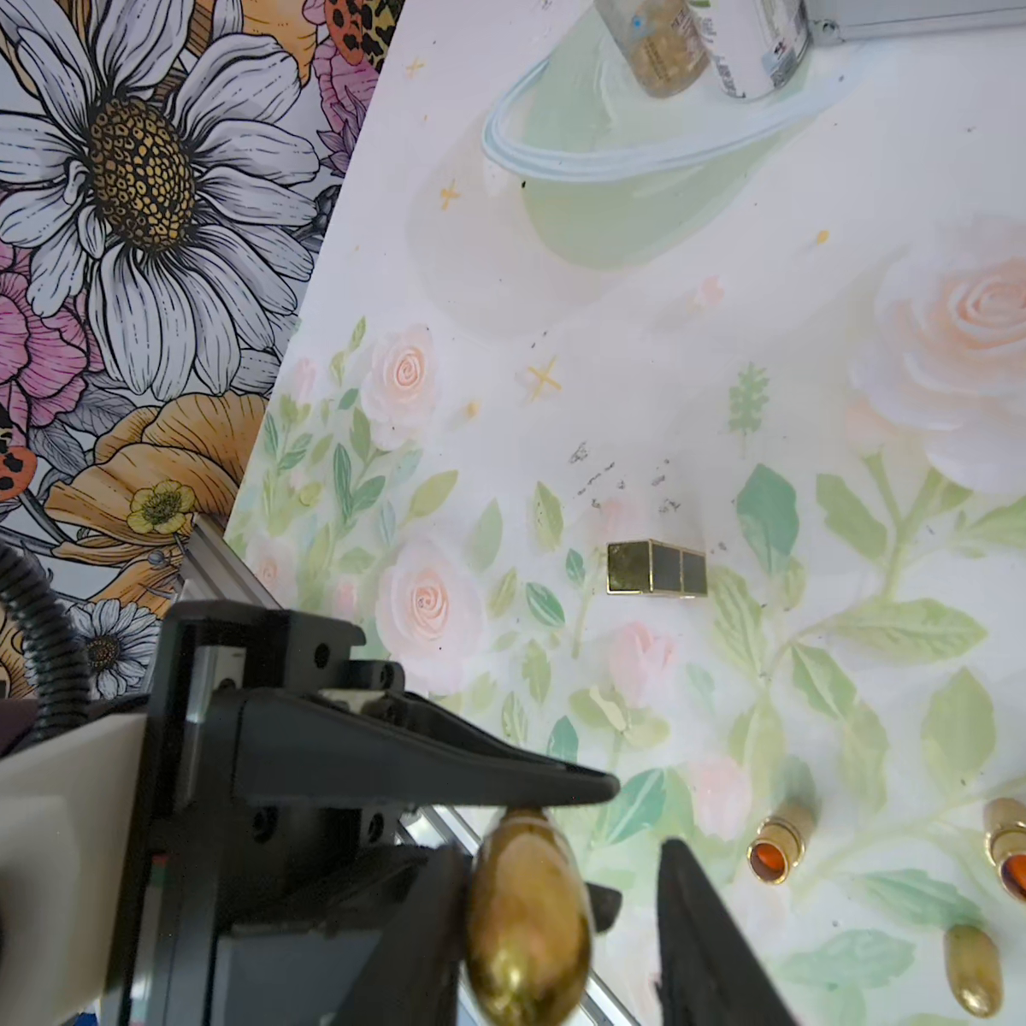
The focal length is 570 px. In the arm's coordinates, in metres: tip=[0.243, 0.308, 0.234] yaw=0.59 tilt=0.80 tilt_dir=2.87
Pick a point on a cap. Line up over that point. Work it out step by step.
Cap: at (528, 914)
Where the gripper would land: (819, 696)
Gap right in the picture ≈ 0.003 m
Gap up in the picture ≈ -0.001 m
Picture right, in the arm's axes = (cos(yaw), sin(yaw)) = (cos(0.59), sin(0.59)) = (0.831, 0.556)
Picture up, in the arm's axes = (-sin(yaw), cos(yaw)) = (-0.556, 0.831)
Move = gap right × picture right + gap up × picture up = 0.003 × (0.831, 0.556) + (-0.001) × (-0.556, 0.831) = (0.003, 0.001) m
Target = tip + move = (0.243, 0.308) + (0.003, 0.001) = (0.246, 0.309) m
Length of the move = √(0.003² + 0.001²) = 0.003 m
Lined up already (within 0.02 m)? 0.003 < 0.02, so yes
